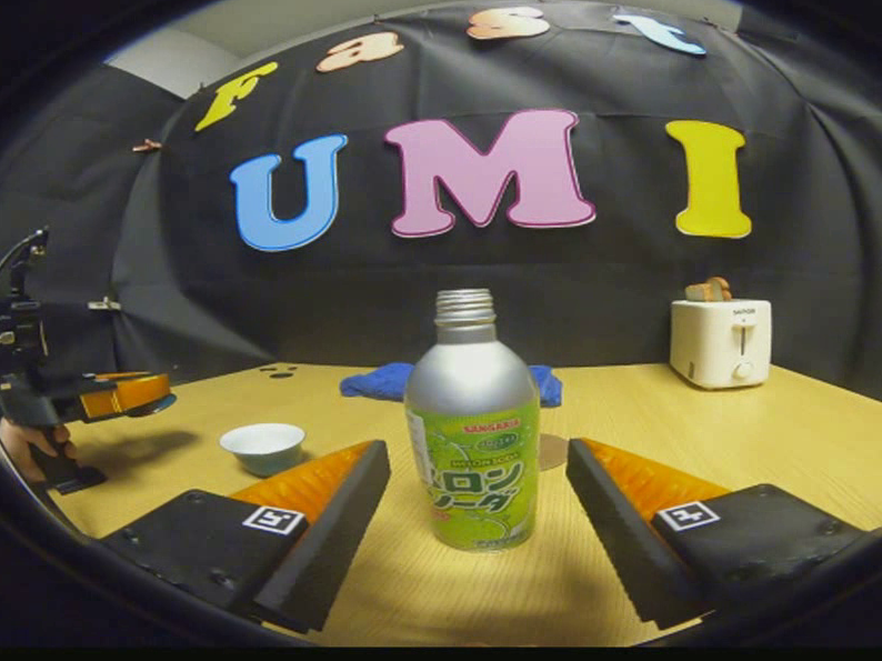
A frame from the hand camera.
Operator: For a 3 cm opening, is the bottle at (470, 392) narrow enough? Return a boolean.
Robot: False
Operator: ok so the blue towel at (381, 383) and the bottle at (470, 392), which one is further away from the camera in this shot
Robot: The blue towel
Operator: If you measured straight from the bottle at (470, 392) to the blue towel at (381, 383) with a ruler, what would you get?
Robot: 44.2 cm
